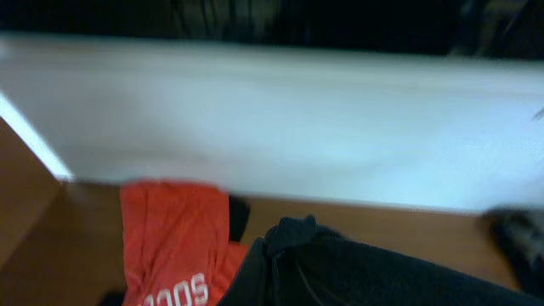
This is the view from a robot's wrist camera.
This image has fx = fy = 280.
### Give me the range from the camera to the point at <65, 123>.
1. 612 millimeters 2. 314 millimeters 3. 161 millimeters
1. 612 millimeters

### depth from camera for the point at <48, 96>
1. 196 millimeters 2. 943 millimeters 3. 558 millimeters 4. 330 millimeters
3. 558 millimeters

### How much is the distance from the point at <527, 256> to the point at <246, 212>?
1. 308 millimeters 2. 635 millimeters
2. 635 millimeters

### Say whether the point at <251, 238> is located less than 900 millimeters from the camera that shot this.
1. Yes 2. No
1. Yes

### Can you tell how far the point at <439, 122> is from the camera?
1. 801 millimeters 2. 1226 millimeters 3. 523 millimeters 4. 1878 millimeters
3. 523 millimeters

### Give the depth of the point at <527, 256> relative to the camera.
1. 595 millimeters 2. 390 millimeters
1. 595 millimeters

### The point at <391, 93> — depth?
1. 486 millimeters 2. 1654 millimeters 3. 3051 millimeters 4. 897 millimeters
1. 486 millimeters

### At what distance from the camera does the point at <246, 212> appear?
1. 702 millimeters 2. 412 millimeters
1. 702 millimeters

